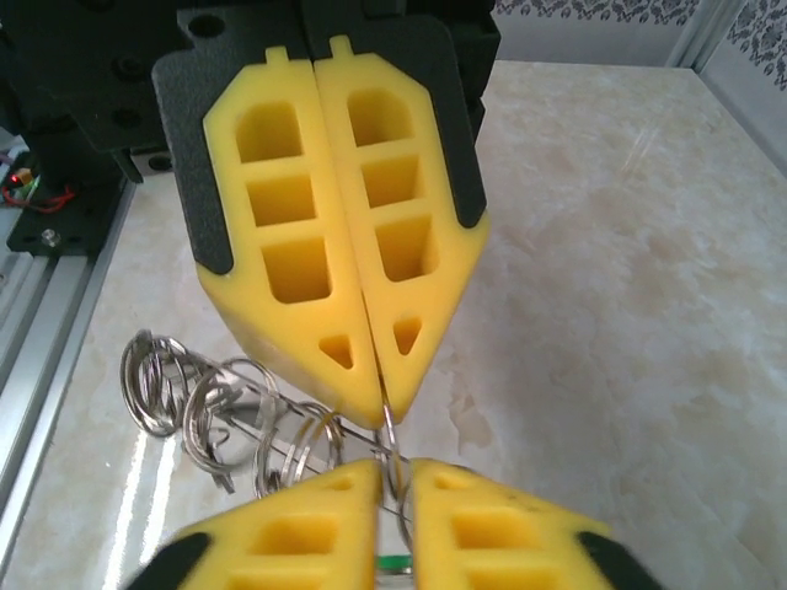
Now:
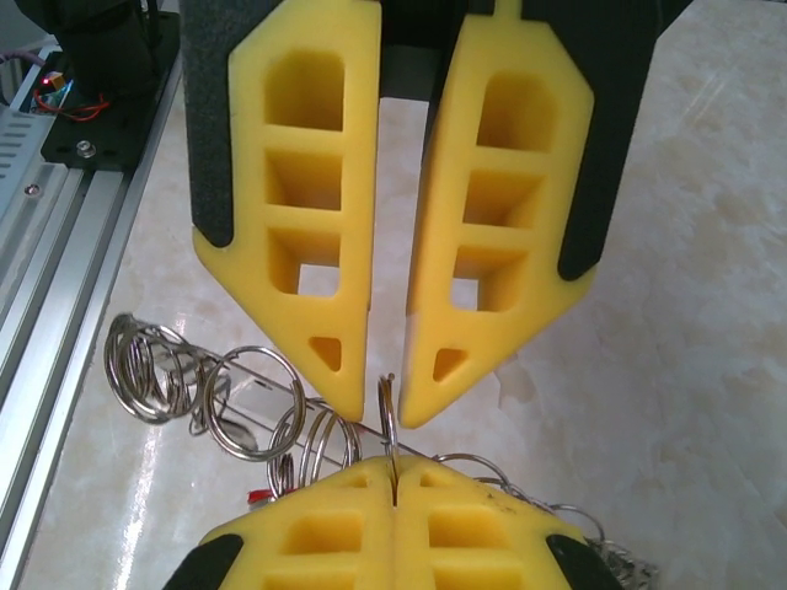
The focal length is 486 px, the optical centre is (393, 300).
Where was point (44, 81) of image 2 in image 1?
[13, 178]
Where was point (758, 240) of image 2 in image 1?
[691, 275]
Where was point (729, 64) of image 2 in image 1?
[648, 122]
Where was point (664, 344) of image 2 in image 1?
[614, 380]
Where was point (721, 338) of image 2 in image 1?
[666, 369]
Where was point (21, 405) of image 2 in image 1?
out of view
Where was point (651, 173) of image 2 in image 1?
[587, 222]
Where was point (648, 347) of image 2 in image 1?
[599, 383]
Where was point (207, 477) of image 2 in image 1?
hidden
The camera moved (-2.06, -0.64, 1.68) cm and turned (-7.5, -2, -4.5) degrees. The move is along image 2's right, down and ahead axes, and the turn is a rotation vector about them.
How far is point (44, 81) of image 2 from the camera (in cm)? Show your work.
Same point in image 1: (13, 178)
Lens distortion: small
Corrected for the turn = (13, 178) rotated by (7.5, 2, 4.5) degrees = (36, 82)
Parallax in x = 36 - 44 = -8 px, too small to triangulate
Estimated depth: about 41.7 cm
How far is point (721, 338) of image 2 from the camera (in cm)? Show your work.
Same point in image 1: (666, 369)
Lens distortion: small
Corrected for the turn = (666, 369) rotated by (7.5, 2, 4.5) degrees = (681, 328)
Parallax in x = 681 - 721 = -40 px
Pixels from centre = 681 - 393 = 288 px
Depth = (focal length * move right - pixels from centre * move ahead) / parallax = (486 * (-2.06) - 288 * 1.68) / (-40) = (-1001.16 - 483.84) / (-40) = -1485 / (-40) = 37.1 cm
